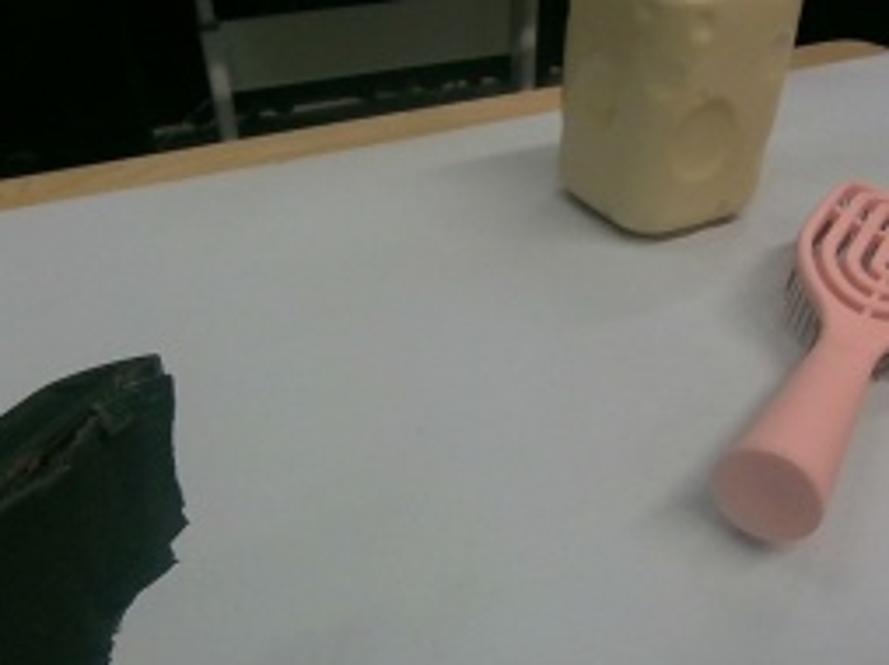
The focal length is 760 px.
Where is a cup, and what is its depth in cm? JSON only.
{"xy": [680, 43], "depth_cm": 31.2}
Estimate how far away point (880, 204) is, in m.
0.332
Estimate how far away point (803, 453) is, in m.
0.204
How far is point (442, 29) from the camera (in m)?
1.779
